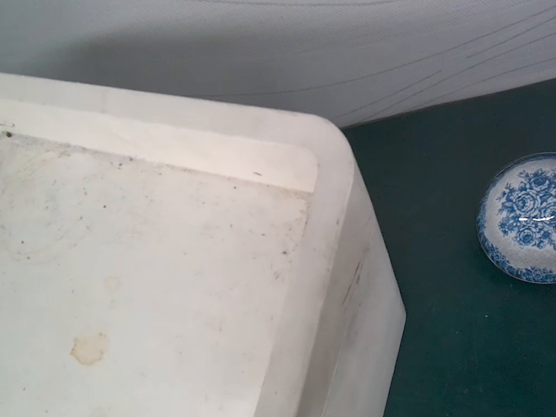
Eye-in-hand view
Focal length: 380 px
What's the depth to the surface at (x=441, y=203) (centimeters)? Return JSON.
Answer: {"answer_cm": 41.2}
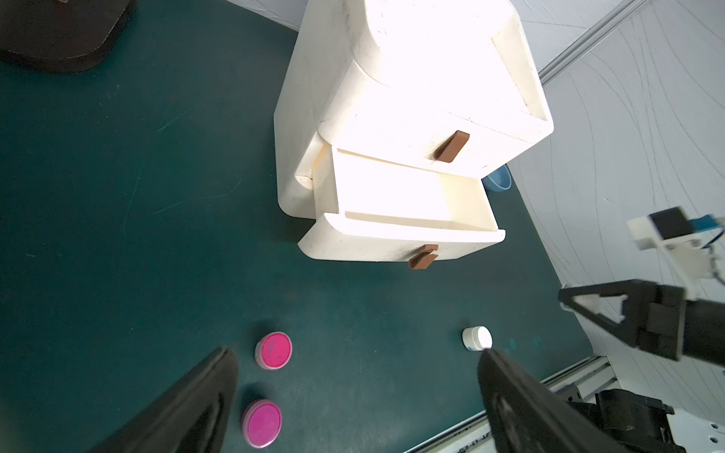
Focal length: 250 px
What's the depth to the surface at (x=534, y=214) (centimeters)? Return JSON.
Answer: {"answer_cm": 76.9}
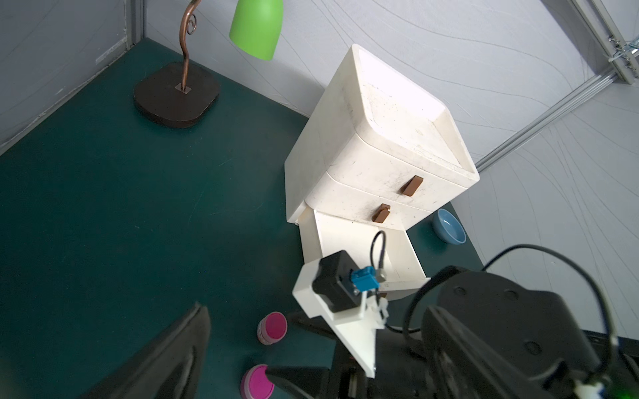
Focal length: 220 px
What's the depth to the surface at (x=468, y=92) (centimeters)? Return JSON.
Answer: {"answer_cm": 69.3}
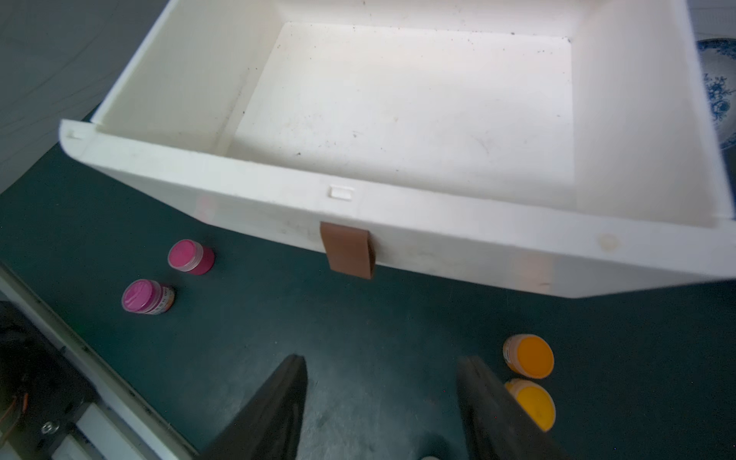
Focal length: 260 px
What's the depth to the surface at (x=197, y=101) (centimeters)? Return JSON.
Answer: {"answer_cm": 15.9}
